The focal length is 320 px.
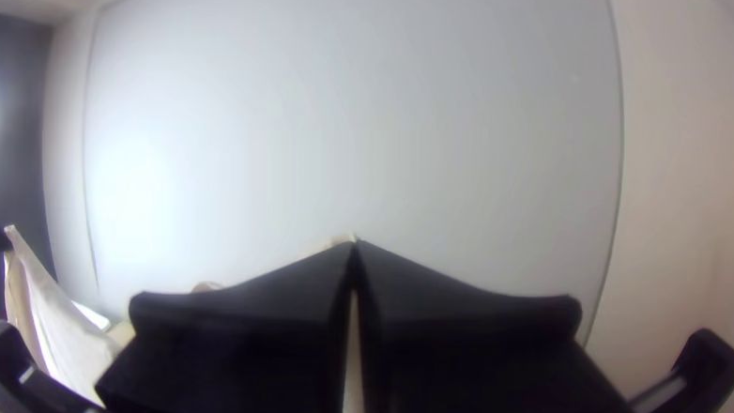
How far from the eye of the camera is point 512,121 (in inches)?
26.81

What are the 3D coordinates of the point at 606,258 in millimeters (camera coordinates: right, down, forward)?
(654, 166, 698)

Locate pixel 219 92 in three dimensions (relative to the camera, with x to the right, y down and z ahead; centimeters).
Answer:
(-40.9, -30.6, 78.2)

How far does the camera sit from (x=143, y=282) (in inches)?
37.77

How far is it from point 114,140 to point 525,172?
1319 mm

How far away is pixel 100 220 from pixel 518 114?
1.482 meters

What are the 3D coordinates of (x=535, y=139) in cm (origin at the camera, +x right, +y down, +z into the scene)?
(40.1, -14.8, 67.9)

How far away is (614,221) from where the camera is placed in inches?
26.67

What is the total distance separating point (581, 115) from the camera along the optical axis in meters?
0.647

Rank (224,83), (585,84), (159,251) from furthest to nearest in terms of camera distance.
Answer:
(159,251), (224,83), (585,84)

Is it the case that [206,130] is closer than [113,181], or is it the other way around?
[206,130]

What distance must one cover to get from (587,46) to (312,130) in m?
0.750

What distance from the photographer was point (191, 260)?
2.922 feet

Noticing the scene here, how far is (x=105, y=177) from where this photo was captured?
92.8 centimetres

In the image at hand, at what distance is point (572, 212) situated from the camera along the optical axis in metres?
0.695

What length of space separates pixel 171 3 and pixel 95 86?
50.7 cm

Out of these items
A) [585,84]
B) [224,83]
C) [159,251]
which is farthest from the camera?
[159,251]

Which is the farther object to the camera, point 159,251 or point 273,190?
point 159,251

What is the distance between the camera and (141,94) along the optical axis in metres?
0.837

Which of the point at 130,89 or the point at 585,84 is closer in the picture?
the point at 585,84

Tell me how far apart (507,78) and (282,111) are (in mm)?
558

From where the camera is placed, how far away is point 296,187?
0.792 metres

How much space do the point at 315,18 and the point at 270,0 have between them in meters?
0.154
